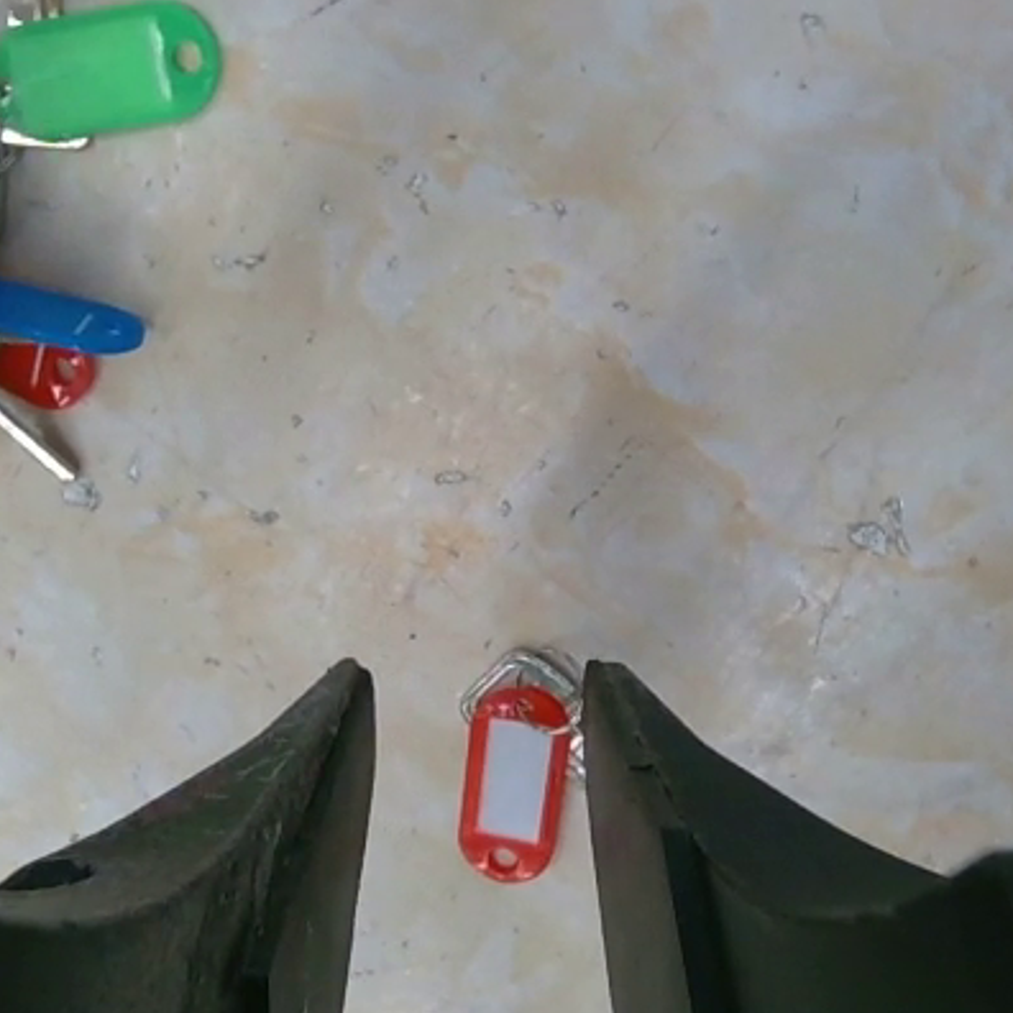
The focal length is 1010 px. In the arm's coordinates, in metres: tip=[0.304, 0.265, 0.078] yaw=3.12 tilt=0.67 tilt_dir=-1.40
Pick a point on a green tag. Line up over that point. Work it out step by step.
Green tag: at (136, 65)
Spot straight below the gripper: (534, 568)
Gap right in the image ≈ -0.078 m
Gap up in the image ≈ 0.100 m
Image right, in the arm's axes = (cos(yaw), sin(yaw)) = (cos(3.12), sin(3.12)) = (-1.000, 0.022)
Image up, in the arm's axes = (-sin(yaw), cos(yaw)) = (-0.022, -1.000)
Move = gap right × image right + gap up × image up = -0.078 × (-1.000, 0.022) + 0.100 × (-0.022, -1.000) = (0.076, -0.102) m
Goal = tip + move = (0.304, 0.265) + (0.076, -0.102) = (0.380, 0.163) m
Length of the move = √(0.076² + (-0.102)²) = 0.127 m
Lined up before moving (within 0.02 m)? 0.127 ≥ 0.02, so no
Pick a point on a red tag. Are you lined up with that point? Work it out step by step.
Red tag: at (523, 725)
Spot straight below the gripper: (534, 568)
Gap right in the image ≈ -0.001 m
Gap up in the image ≈ -0.035 m
Image right, in the arm's axes = (cos(yaw), sin(yaw)) = (cos(3.12), sin(3.12)) = (-1.000, 0.022)
Image up, in the arm's axes = (-sin(yaw), cos(yaw)) = (-0.022, -1.000)
Move = gap right × image right + gap up × image up = -0.001 × (-1.000, 0.022) + (-0.035) × (-0.022, -1.000) = (0.002, 0.035) m
Goal = tip + move = (0.304, 0.265) + (0.002, 0.035) = (0.306, 0.300) m
Length of the move = √(0.002² + 0.035²) = 0.035 m
Lined up (within 0.02 m)? 0.035 ≥ 0.02, so no
